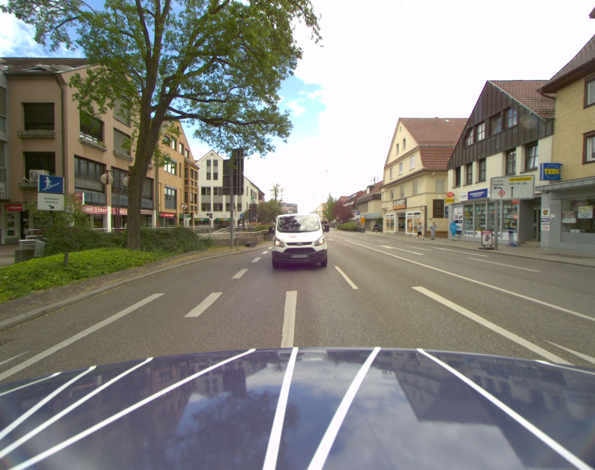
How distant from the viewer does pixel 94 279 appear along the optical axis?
258 inches

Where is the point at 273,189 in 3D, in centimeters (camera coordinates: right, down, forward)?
(-710, -1347, 7098)

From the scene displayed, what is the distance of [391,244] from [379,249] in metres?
4.51

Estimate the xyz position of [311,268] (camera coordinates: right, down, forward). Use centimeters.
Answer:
(54, 124, 918)

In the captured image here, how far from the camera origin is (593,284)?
656 centimetres

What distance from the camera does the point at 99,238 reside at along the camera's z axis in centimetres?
1102

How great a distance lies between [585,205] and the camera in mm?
12006

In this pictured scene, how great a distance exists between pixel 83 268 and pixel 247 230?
36880mm

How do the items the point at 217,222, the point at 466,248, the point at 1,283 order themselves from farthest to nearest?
1. the point at 217,222
2. the point at 466,248
3. the point at 1,283

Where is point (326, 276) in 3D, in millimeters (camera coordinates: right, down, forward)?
(909, 1308, 7697)

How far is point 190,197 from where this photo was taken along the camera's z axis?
33.0 meters

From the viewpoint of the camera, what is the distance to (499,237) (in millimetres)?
16705

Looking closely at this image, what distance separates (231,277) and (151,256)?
437cm

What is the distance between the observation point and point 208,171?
5028 cm

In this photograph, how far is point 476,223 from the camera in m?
18.8

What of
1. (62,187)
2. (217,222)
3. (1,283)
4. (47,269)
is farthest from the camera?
(217,222)

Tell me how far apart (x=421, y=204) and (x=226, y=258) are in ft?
75.7

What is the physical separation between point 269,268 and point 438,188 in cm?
2385

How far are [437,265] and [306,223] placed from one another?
17.0ft

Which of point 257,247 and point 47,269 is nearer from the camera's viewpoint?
point 47,269

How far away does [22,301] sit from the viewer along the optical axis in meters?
4.85

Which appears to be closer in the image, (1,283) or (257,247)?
(1,283)

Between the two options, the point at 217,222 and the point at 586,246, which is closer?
the point at 586,246
